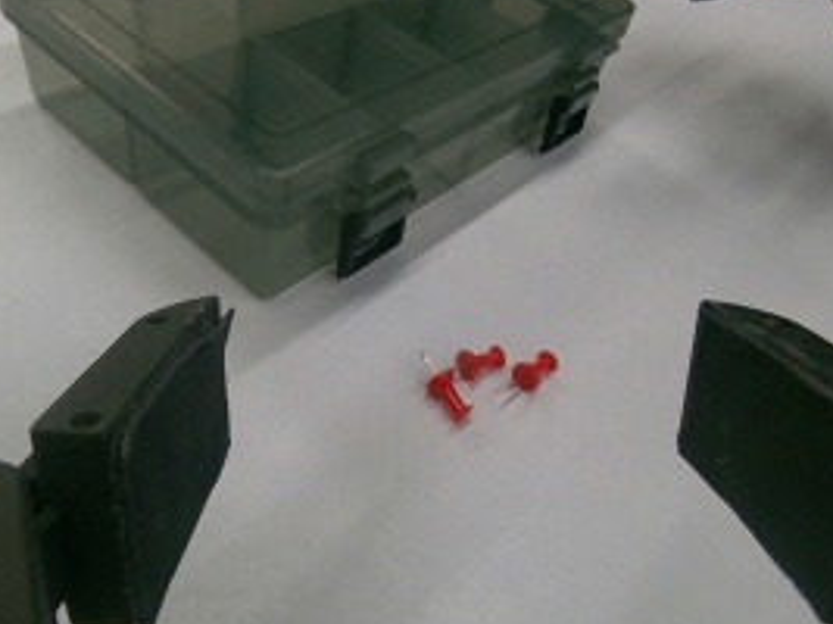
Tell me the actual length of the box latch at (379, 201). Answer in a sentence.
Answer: The longest side of the box latch at (379, 201) is approximately 1.7 inches.
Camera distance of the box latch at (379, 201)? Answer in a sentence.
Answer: From the viewpoint of this photo, the box latch at (379, 201) is 7.7 inches away.
